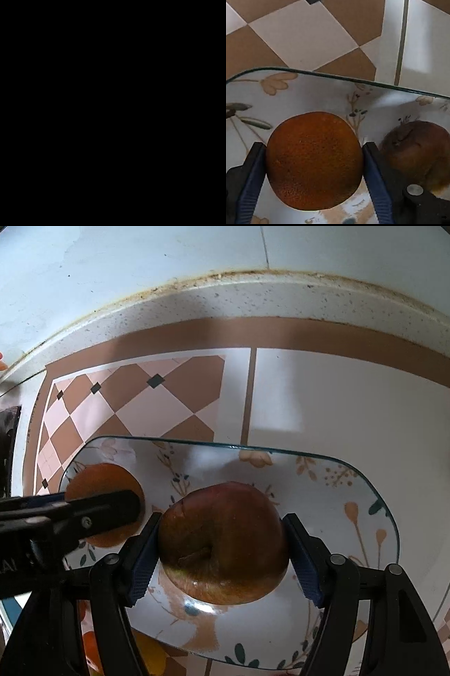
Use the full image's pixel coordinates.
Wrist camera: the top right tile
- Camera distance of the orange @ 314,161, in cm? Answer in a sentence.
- Looking through the camera, the orange @ 314,161 is about 9.6 centimetres away.
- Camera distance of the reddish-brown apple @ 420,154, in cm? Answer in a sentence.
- Looking through the camera, the reddish-brown apple @ 420,154 is about 12.2 centimetres away.
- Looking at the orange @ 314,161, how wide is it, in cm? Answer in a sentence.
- The estimated width of the orange @ 314,161 is 4.7 centimetres.
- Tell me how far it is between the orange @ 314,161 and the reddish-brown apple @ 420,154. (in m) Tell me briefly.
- Straight-line distance, the orange @ 314,161 to the reddish-brown apple @ 420,154: 0.071 metres.
